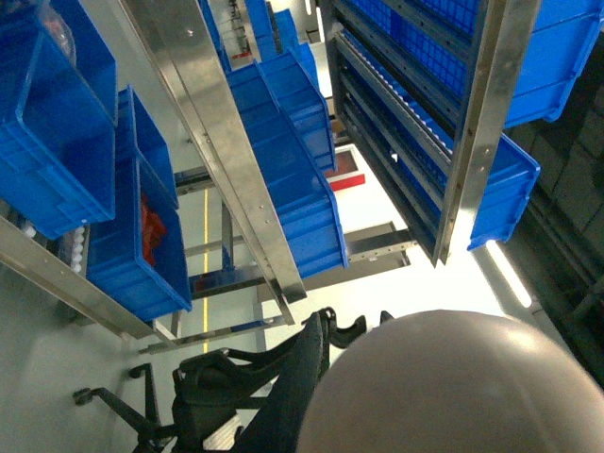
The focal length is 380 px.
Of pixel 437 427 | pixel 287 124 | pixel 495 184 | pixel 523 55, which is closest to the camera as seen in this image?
pixel 437 427

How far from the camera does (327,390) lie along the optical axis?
77 millimetres

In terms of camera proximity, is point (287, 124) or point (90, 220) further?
point (287, 124)

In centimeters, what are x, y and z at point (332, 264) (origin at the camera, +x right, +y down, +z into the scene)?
(6.6, 9.4, 118.4)

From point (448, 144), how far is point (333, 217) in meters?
0.381

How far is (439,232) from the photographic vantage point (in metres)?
1.121

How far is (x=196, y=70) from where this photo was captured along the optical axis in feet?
2.010

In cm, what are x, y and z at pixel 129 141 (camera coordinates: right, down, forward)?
(-65.7, -33.9, 136.2)

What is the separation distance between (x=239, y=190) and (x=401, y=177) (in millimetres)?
764

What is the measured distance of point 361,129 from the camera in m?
1.671

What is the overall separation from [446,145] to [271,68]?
0.881 meters

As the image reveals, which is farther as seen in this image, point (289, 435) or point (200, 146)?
point (200, 146)

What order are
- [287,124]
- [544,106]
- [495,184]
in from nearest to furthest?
[544,106] → [495,184] → [287,124]

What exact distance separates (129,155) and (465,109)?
43.22 inches

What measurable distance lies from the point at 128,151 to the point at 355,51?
3.013 feet

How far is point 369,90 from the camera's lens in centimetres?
152.5

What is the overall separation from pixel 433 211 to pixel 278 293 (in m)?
0.588

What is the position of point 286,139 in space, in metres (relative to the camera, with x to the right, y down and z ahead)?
(-0.077, -0.295, 1.170)

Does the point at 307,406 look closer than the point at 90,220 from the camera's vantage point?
Yes

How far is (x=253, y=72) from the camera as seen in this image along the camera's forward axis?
5.067 ft

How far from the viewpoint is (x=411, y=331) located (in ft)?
0.257

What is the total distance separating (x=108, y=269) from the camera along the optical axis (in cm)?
104.9

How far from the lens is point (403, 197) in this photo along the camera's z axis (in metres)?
1.434
